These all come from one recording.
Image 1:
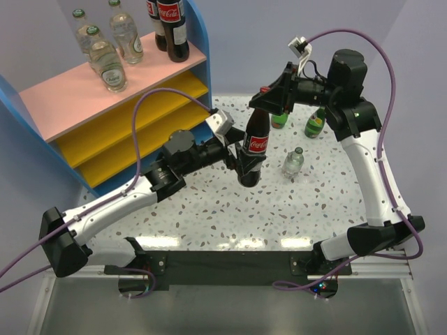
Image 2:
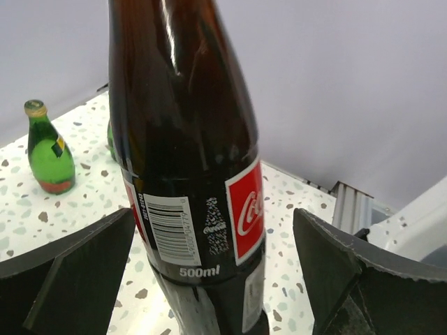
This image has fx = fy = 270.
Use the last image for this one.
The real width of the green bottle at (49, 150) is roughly 60 millimeters.
